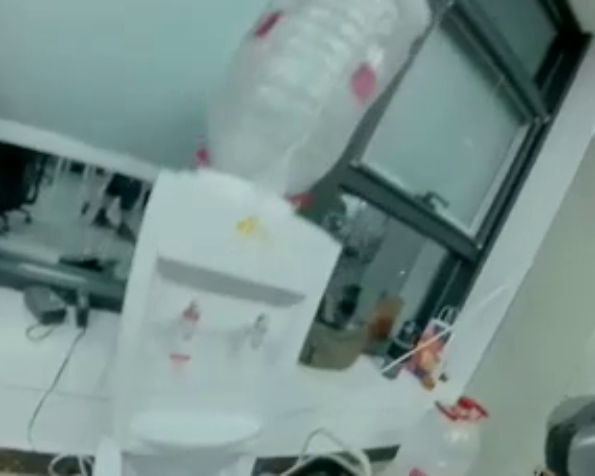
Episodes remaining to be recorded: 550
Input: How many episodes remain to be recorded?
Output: There are 550 episodes remaining to be recorded.
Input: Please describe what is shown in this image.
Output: The image shows a tilted, somewhat blurry view of a white water dispenser with a large clear bottle on top, standing in front of dark-framed windows, with another clear bottle with a red top at the lower right.
Input: How far does the point at column 184, row 403 lie from the point of view of this shot (inches)?
Output: About 21.4 in
Input: depth of the dispenser located at column 201, row 381
Give it in inches.
Output: About 21.7 in
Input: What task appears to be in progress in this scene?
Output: Possibly handling water bottles
